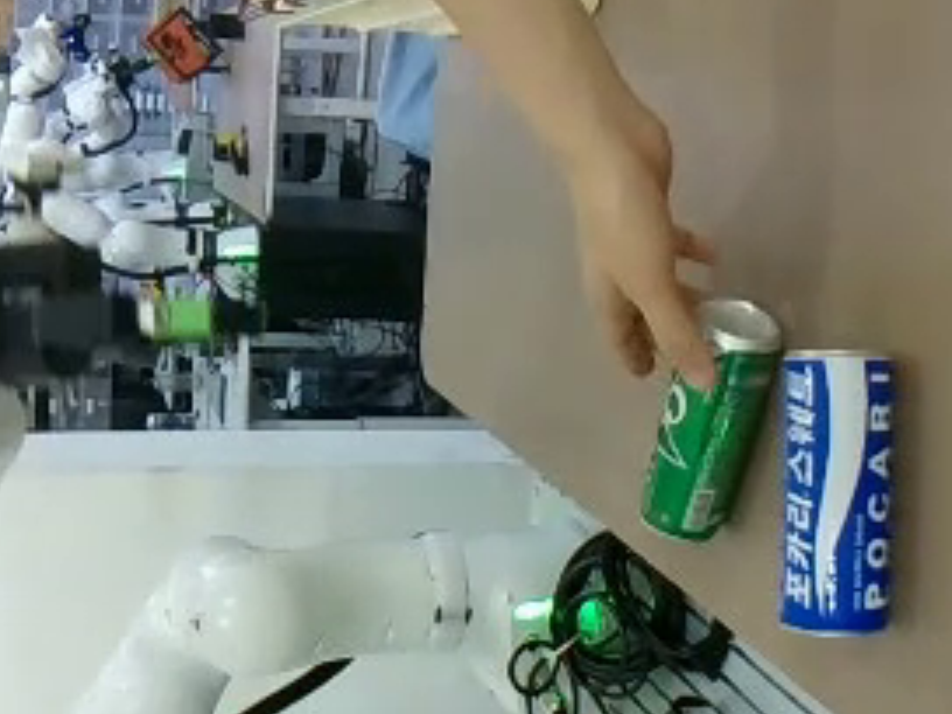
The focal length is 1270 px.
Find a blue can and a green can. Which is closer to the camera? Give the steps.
Blue can: pixel (841, 397), depth ≈ 56.2 cm
Green can: pixel (708, 425), depth ≈ 68.3 cm
Depths: 56.2 < 68.3
Closer: blue can
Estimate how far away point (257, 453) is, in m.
2.107
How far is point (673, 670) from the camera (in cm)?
104.6
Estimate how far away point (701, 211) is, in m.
0.754
